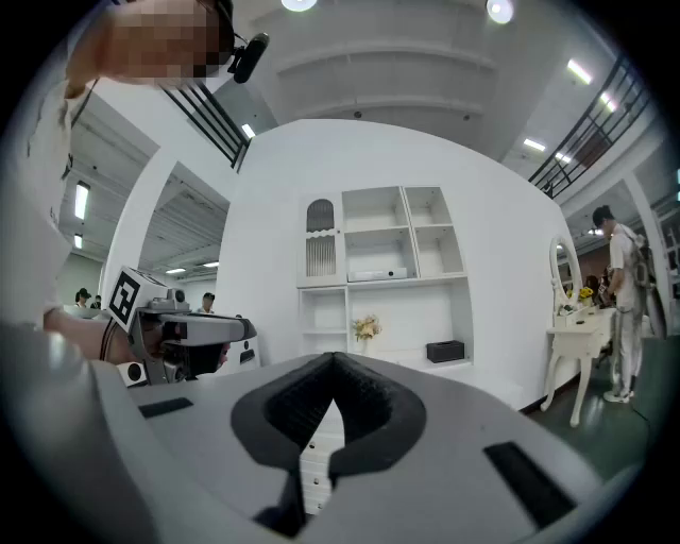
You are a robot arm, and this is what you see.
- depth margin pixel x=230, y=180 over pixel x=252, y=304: 0.34 m
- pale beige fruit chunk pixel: not in the image
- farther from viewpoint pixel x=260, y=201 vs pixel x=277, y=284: pixel x=260, y=201
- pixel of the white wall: x=255, y=191
